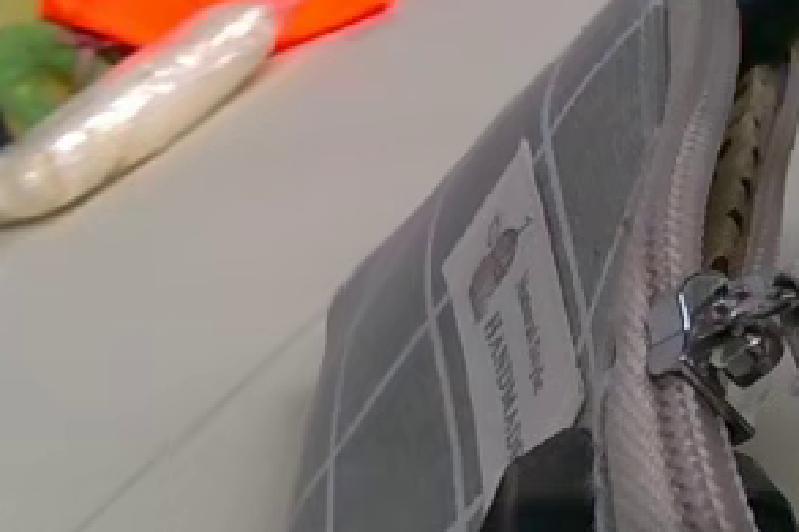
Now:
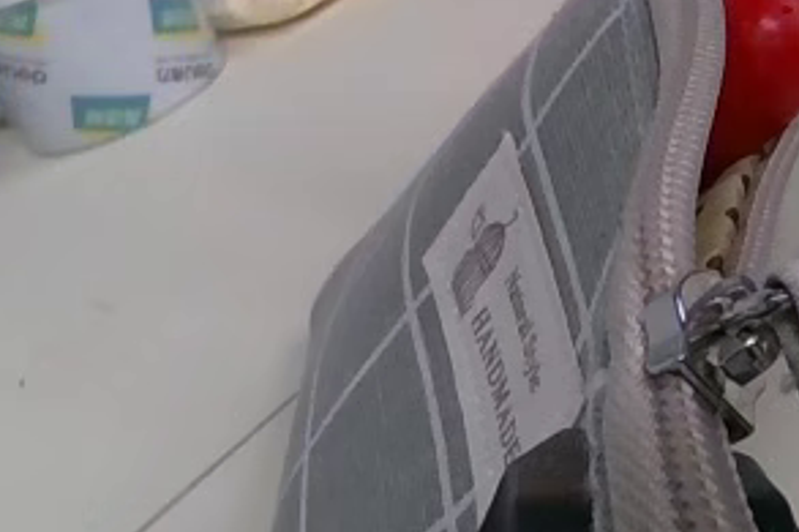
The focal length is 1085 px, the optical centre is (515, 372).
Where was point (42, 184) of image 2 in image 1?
out of view
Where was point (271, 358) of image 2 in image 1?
out of view
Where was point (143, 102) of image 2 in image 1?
out of view
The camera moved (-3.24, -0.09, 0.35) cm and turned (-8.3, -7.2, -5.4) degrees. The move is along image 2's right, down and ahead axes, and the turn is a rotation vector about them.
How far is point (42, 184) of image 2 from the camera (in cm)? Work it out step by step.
In image 1: out of view, so can't triangulate
Depth by eye ≈ 42.6 cm
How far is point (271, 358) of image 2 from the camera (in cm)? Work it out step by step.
In image 1: out of view, so can't triangulate
Depth by eye ≈ 26.8 cm
